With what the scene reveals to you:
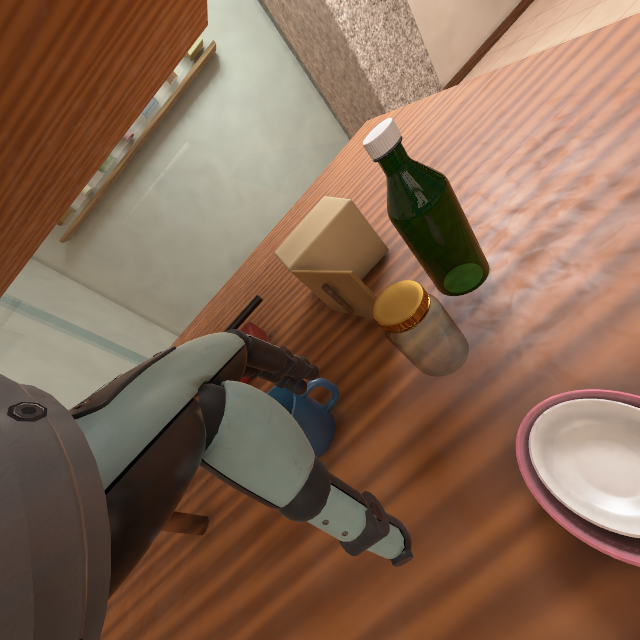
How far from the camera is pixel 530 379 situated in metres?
0.251

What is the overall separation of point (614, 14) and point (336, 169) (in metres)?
2.790

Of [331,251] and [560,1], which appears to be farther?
[560,1]

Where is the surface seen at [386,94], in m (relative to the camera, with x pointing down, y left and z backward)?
(-1.821, -0.537, -2.151)

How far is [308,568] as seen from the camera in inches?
11.46

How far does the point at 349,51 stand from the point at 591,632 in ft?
9.336

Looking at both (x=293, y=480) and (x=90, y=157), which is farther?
(x=90, y=157)

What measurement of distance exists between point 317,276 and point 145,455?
0.361 meters

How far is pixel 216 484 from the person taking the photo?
0.477m

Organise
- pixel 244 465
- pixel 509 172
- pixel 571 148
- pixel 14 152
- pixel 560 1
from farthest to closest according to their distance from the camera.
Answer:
pixel 560 1
pixel 14 152
pixel 509 172
pixel 571 148
pixel 244 465

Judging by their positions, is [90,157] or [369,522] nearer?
[369,522]

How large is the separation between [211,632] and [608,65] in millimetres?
956

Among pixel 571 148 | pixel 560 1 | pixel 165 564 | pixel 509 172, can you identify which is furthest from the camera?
pixel 560 1

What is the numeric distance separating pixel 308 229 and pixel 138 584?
702mm

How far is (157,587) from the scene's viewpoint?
433 millimetres

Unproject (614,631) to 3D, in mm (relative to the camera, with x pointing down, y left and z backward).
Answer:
(183, -173, -156)

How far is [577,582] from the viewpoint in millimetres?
173

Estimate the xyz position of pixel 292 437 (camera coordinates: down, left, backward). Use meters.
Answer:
(0.034, 0.008, -0.078)

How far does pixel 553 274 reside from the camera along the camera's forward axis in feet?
0.947

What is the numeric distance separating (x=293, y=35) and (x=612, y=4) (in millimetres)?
2468

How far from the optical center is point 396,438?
0.305 m

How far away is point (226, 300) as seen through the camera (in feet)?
3.556

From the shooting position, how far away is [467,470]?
24.5 cm
